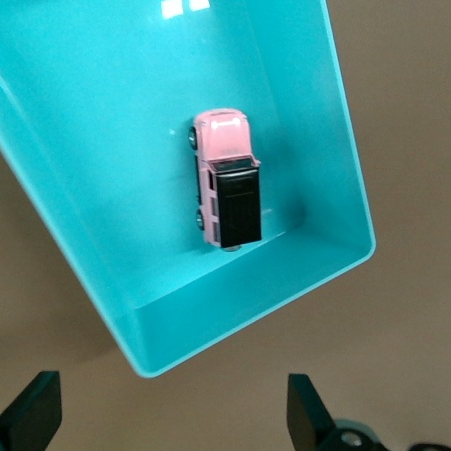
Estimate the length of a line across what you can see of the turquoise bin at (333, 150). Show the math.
Physical span ≈ 24.3 cm
Edges: (26, 192), (330, 24)
Span in pixels = √((330 - 26)² + (192 - 24)²) = 347 px
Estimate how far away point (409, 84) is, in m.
0.433
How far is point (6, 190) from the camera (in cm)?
33.5
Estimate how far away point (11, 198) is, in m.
0.338
